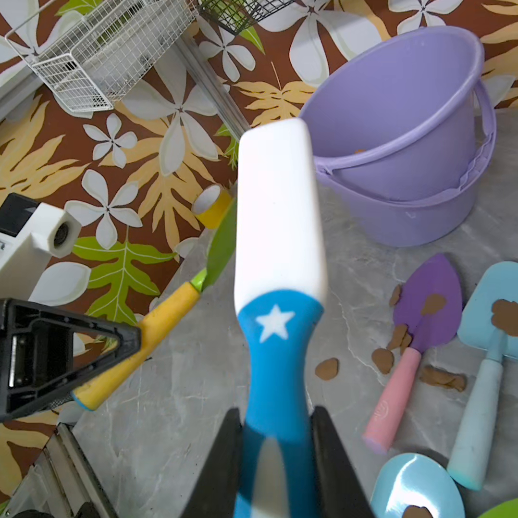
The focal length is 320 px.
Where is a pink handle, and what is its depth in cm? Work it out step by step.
Location: (393, 400)
Edge pixels: (372, 450), (417, 351)
Size in the image = √((417 - 372)² + (450 - 351)²) = 109 px
Real size ≈ 10.3 cm
Distance = focal length · real size / size in the image = 320 · 10.3 / 109 = 30.2 cm
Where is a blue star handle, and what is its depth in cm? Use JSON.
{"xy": [278, 499], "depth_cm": 7.1}
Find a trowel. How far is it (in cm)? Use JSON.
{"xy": [502, 326], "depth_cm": 32.2}
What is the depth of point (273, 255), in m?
0.118
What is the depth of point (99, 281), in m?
0.656
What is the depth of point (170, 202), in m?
0.754
